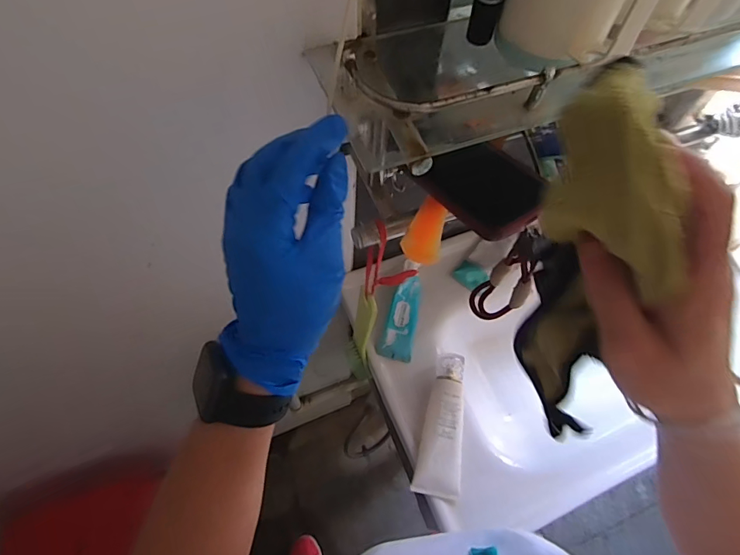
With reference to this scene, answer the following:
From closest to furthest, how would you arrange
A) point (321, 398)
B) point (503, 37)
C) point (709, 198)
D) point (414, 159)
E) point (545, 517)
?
point (709, 198)
point (414, 159)
point (503, 37)
point (545, 517)
point (321, 398)

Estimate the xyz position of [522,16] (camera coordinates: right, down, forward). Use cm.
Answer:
(10.1, -17.3, 29.3)

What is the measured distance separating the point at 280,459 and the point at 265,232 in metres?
1.23

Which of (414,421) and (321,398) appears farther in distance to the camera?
(321,398)

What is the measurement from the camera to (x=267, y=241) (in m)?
0.23

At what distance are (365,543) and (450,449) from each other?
35.54 inches

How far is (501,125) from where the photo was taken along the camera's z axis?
0.29 m

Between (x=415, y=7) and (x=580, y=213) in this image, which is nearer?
(x=580, y=213)

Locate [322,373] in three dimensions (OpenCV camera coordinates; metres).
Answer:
(-0.119, 0.239, 1.107)

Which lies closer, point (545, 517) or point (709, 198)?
point (709, 198)

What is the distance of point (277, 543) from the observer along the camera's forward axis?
4.151 feet

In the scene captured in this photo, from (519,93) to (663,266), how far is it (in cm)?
17.6

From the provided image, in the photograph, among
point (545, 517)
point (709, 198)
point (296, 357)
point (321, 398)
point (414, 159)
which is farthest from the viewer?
point (321, 398)

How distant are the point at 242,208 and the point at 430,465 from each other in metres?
0.42

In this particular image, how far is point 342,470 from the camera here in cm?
128.0

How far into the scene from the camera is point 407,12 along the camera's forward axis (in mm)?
339

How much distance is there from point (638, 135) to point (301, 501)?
1.35 meters

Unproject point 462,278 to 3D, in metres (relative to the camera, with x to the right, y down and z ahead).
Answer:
(0.137, 0.001, 0.660)

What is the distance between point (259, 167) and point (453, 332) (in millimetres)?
520

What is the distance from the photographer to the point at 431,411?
0.55m

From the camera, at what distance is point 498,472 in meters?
0.57

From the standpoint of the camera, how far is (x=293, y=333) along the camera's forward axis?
9.93 inches

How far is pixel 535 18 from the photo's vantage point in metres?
0.29
